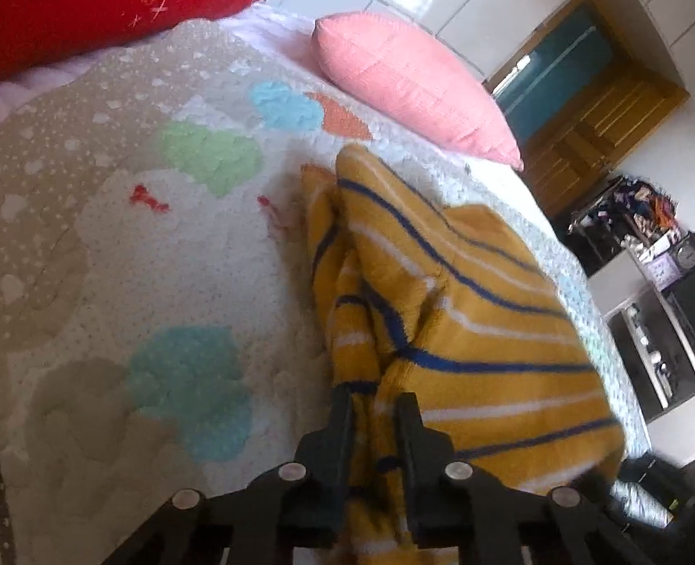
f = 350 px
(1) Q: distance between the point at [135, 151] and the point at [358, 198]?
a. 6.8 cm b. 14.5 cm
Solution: b
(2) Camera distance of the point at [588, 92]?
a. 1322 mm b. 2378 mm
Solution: b
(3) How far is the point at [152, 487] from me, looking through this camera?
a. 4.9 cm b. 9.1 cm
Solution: b
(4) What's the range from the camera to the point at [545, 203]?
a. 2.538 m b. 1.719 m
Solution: a
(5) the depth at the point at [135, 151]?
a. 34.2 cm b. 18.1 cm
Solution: b
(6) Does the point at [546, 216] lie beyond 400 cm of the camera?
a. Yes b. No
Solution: b
